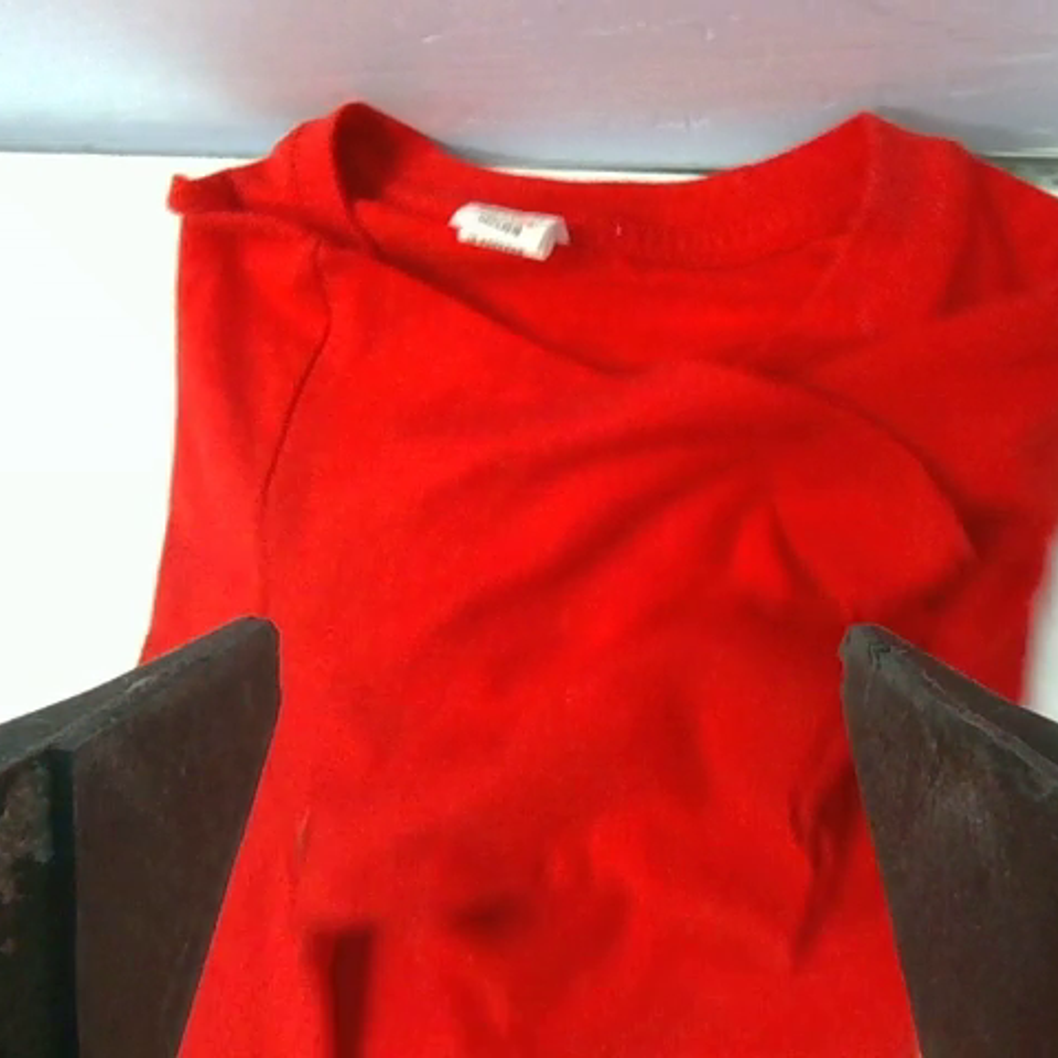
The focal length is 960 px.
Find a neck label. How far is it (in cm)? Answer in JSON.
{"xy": [505, 230], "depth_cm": 25.2}
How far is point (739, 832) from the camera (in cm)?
22.9
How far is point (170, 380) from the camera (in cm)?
34.2
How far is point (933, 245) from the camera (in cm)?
23.0
